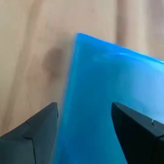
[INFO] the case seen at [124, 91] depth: 155 millimeters.
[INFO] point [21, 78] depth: 128 millimeters.
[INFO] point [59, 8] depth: 164 millimeters.
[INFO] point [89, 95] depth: 140 millimeters.
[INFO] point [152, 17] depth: 208 millimeters.
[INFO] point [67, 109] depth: 129 millimeters.
